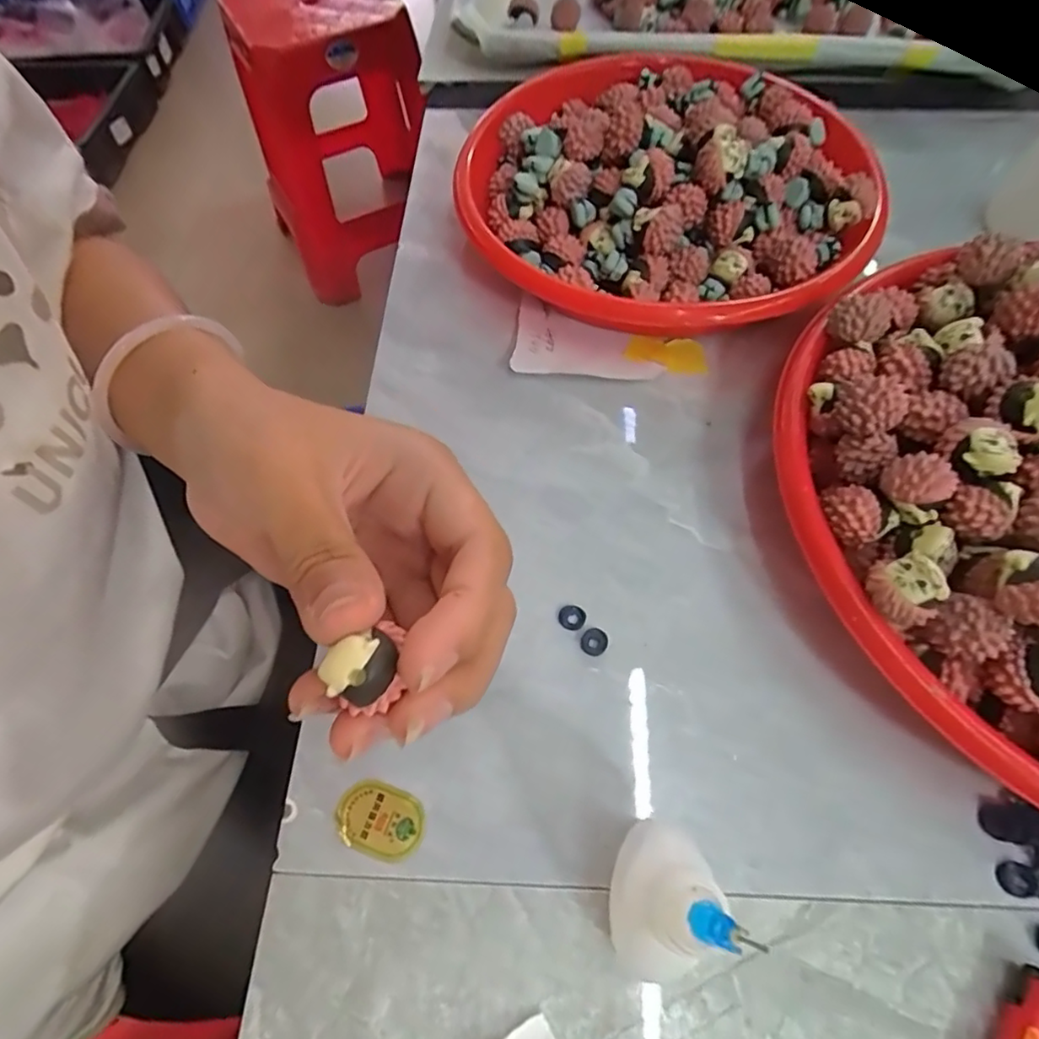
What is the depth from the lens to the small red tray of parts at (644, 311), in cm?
27.8
